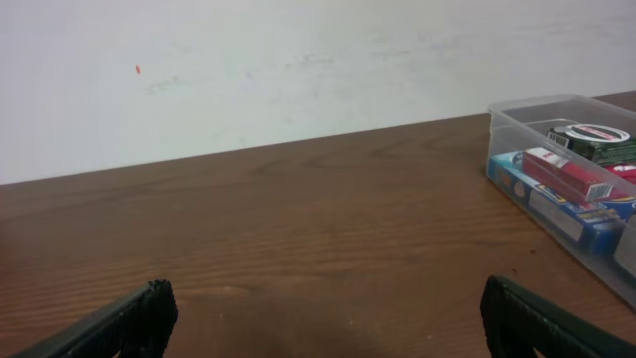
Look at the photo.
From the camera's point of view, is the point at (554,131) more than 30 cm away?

Yes

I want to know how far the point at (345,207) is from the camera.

42.7 cm

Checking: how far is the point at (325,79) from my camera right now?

57.7 cm

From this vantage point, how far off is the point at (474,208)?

39.8 cm

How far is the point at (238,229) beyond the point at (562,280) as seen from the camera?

11.7 cm

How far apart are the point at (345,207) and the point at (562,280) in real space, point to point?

23.9 cm

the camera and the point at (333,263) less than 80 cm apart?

Yes

